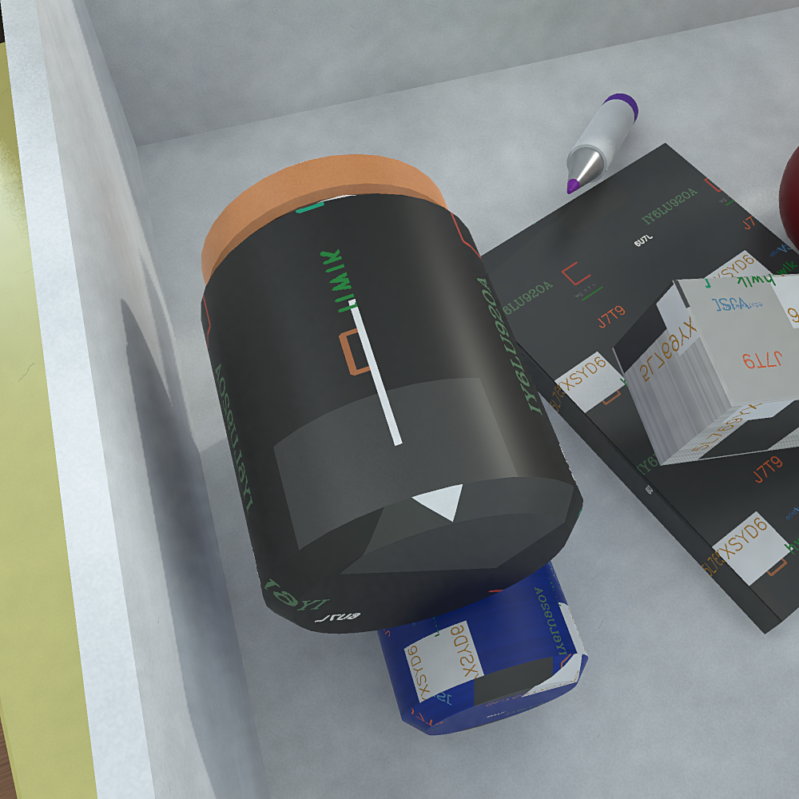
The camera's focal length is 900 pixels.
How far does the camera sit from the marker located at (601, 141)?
The depth is 15.2 in.
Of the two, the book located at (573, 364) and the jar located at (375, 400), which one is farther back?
The book is the farther one.
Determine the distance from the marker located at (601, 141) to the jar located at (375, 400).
About 9.2 in, straight-line.
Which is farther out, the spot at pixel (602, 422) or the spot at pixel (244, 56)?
That would be the spot at pixel (244, 56).
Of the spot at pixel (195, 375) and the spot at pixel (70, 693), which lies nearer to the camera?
the spot at pixel (70, 693)
